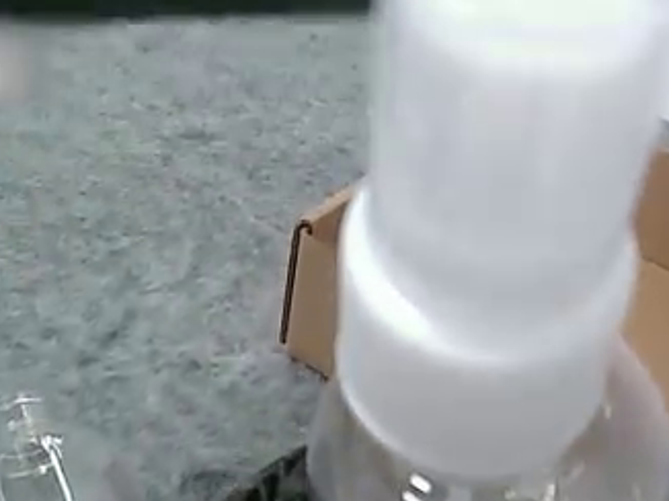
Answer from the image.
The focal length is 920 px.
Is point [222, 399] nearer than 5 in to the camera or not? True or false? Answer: false
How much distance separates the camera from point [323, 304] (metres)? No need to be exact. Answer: 0.28 m
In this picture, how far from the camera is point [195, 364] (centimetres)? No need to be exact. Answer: 29 cm
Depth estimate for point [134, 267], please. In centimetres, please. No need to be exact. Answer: 33 cm
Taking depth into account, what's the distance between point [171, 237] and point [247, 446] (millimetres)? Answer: 100 mm
